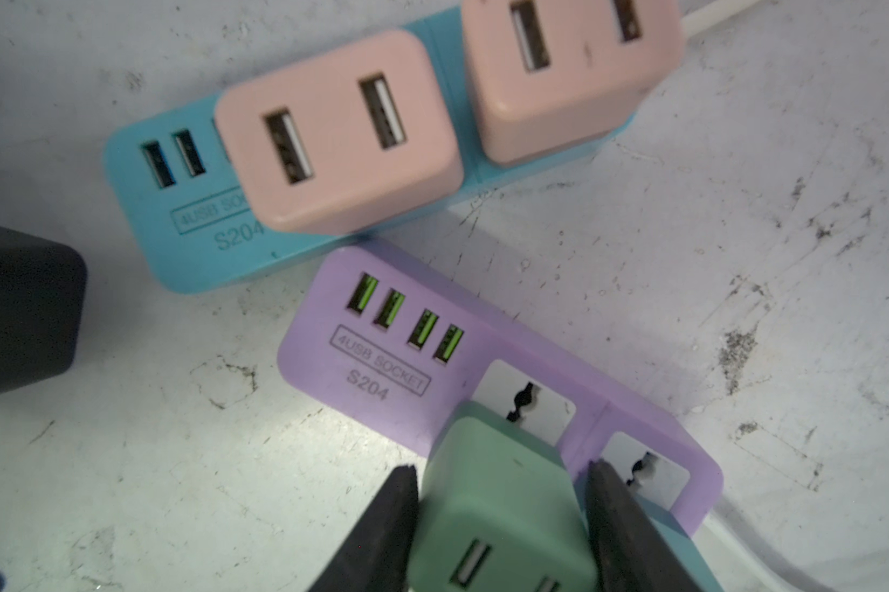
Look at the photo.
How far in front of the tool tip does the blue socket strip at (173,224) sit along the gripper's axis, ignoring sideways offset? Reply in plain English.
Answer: Approx. 4.3 centimeters.
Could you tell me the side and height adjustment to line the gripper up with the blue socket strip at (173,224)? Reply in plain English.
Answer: Move the gripper 9.6 centimeters left and 5.1 centimeters up.
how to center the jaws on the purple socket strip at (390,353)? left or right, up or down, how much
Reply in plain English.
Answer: Approximately 3.4 centimeters left and 1.3 centimeters up.
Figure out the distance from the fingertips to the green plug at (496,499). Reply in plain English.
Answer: 1.2 centimeters away.
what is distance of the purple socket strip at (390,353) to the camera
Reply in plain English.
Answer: Roughly 11.9 centimeters.
